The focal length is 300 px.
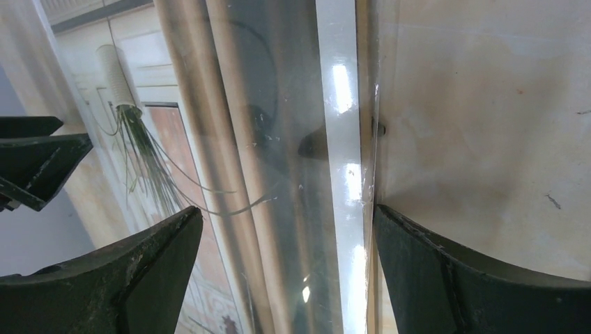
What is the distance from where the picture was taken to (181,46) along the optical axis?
176 millimetres

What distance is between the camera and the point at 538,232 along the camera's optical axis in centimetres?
11.3

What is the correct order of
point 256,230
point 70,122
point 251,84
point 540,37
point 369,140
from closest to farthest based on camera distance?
1. point 540,37
2. point 369,140
3. point 251,84
4. point 256,230
5. point 70,122

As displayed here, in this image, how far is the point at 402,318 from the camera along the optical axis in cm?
11.1

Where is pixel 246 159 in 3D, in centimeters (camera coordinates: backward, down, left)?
(-18.5, -0.6, 3.0)

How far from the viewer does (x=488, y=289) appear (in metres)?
0.063

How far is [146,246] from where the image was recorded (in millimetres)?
92

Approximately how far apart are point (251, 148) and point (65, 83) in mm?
253

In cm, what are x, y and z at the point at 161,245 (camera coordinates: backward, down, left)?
(-10.1, 2.6, 4.5)

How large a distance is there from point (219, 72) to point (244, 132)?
3.6 cm

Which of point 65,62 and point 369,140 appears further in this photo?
point 65,62

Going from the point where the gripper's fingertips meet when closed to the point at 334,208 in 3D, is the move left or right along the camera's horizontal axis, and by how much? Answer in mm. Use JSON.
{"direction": "right", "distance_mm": 25}

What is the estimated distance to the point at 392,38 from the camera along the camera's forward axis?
113 millimetres

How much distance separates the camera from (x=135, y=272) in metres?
0.085

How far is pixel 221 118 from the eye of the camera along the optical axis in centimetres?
18.2

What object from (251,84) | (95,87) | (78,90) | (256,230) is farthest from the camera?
(78,90)

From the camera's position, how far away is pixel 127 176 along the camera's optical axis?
299 millimetres

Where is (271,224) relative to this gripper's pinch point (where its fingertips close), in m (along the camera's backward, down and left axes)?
(-0.049, 0.016, 0.012)

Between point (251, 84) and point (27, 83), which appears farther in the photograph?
point (27, 83)

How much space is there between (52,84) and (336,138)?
34.3 cm

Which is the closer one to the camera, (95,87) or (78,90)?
(95,87)

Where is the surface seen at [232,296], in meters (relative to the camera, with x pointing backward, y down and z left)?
(-0.274, 0.116, 0.058)

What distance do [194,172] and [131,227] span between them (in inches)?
7.47

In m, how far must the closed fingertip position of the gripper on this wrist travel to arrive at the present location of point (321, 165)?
0.029

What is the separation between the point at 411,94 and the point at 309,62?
0.152ft

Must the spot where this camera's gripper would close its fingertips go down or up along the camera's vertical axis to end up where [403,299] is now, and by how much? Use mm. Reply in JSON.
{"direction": "down", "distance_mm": 27}

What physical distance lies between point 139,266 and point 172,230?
0.024 meters
